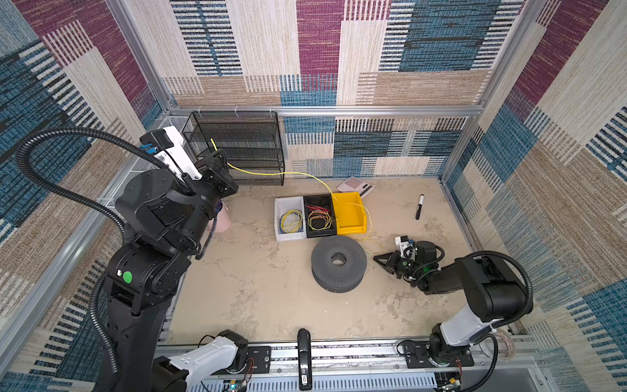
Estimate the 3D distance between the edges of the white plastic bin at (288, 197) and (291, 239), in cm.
19.0
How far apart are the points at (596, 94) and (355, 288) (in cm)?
82.6
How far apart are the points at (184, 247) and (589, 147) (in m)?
0.92
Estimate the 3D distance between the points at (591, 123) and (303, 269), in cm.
90.0
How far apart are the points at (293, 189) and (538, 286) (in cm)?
96.0
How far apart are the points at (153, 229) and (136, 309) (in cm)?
10.3
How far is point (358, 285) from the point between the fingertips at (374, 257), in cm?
12.2
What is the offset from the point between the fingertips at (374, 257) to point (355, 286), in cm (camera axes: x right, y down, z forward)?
-7.9, 9.5, -4.3
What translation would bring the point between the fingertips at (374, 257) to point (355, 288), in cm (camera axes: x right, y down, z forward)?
-7.9, 10.3, -4.3
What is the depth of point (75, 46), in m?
0.59
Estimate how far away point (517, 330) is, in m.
0.84
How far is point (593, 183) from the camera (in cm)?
59.3
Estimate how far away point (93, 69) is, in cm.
63.9
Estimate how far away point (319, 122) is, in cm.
105.1
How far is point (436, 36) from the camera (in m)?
0.80
